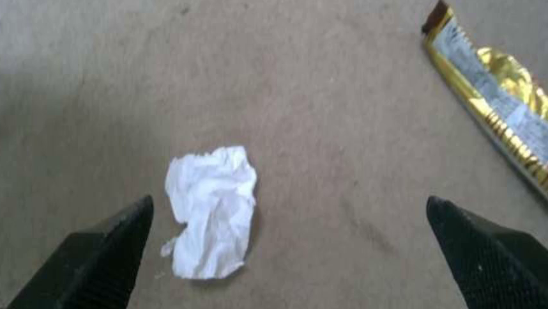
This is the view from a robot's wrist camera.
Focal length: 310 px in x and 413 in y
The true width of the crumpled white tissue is 77 millimeters.
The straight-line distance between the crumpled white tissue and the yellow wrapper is 289 millimeters.
